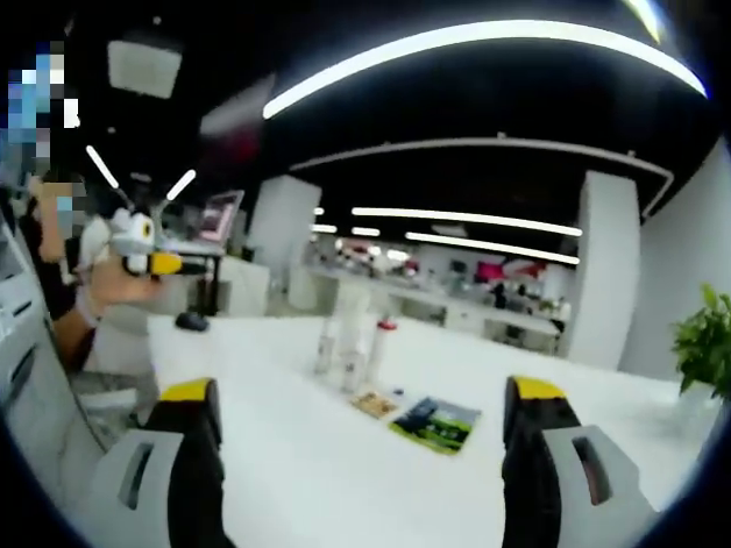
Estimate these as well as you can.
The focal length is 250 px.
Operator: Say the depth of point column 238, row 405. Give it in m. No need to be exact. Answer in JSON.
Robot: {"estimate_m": 0.3}
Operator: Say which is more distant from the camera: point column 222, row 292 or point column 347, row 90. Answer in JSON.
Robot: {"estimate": "point column 347, row 90"}
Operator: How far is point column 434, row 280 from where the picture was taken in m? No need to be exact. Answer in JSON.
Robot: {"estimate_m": 5.2}
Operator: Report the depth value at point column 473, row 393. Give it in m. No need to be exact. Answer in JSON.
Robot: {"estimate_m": 0.5}
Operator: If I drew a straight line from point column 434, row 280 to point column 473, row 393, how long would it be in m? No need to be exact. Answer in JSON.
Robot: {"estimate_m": 4.9}
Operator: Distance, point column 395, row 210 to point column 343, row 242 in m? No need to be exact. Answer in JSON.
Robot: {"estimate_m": 1.4}
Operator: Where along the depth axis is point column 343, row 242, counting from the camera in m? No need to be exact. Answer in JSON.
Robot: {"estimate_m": 5.4}
